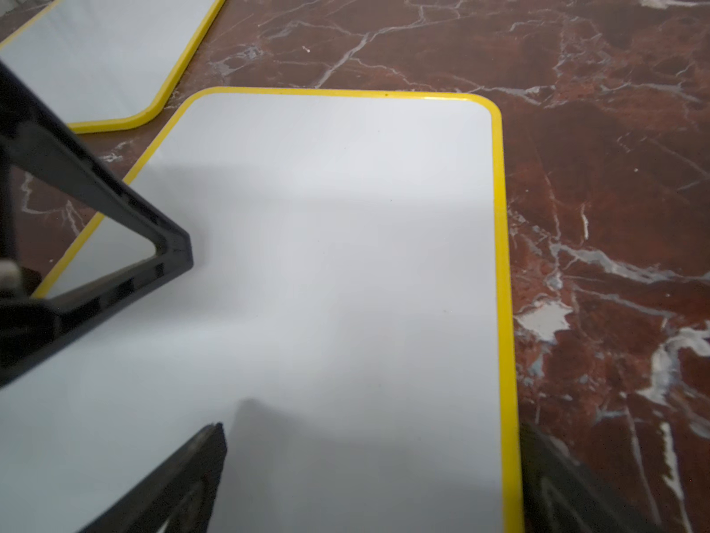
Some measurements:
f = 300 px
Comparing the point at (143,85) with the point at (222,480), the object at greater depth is the point at (143,85).
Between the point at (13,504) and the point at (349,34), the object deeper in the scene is the point at (349,34).
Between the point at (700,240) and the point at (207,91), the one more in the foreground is the point at (700,240).
